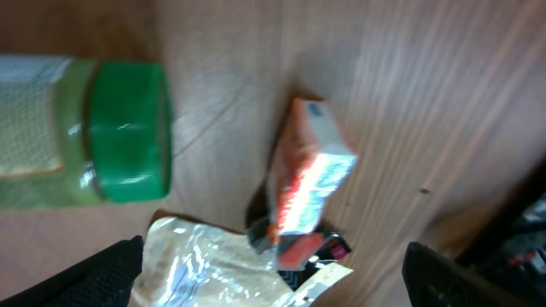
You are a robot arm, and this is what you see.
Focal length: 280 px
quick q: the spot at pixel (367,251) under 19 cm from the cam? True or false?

False.

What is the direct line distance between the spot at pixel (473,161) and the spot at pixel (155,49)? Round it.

Around 28 cm.

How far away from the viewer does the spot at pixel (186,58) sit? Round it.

Around 15 cm.

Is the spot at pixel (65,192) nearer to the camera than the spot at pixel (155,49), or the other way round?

The spot at pixel (65,192).

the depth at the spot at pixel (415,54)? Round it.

Around 17 cm.

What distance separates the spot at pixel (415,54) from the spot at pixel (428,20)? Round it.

Around 2 cm.

